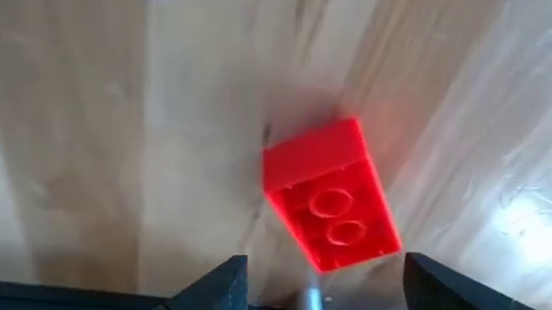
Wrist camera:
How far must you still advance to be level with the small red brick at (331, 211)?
About 0.7 in.
